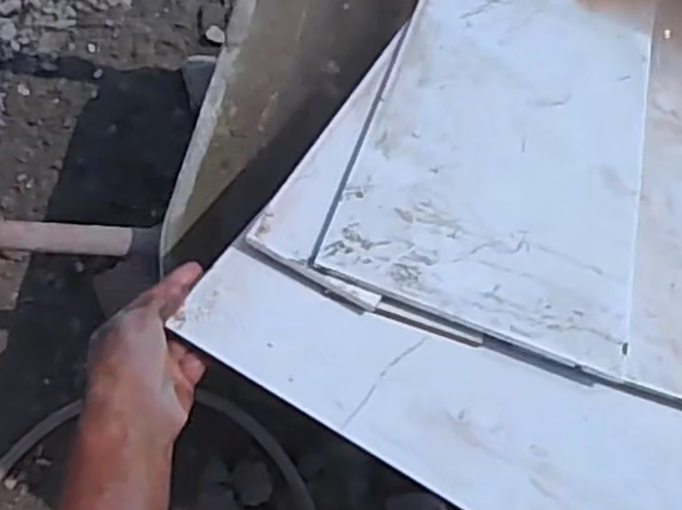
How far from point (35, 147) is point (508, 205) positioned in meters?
0.917

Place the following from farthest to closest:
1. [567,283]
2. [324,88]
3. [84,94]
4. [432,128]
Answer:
[84,94] → [324,88] → [432,128] → [567,283]

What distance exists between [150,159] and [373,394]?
83.1 centimetres

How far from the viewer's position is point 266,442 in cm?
126.8

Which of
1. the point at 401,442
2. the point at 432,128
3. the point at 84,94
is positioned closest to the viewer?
the point at 401,442

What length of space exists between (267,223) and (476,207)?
165 millimetres

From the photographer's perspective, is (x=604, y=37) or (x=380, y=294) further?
(x=604, y=37)

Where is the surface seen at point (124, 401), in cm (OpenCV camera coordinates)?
(-13.2, 8.8, 48.6)

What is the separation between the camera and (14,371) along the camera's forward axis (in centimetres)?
131.9

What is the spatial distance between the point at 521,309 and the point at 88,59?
0.945 meters

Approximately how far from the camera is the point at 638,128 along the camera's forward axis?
0.730m

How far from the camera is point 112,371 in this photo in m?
0.494

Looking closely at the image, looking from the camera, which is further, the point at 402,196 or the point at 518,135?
the point at 518,135

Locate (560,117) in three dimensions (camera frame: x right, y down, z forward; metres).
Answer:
(0.195, -0.123, 0.711)

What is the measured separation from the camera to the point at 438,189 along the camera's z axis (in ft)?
2.065

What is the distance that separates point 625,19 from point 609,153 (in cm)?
21.2

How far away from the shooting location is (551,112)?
0.711 m

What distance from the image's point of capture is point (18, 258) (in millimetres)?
1307

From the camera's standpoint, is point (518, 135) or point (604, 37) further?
point (604, 37)

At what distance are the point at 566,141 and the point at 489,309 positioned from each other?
0.205m

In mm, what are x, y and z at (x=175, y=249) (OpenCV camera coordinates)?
(-167, -6, 801)

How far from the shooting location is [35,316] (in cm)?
131.3

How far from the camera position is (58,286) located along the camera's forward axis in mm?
1312
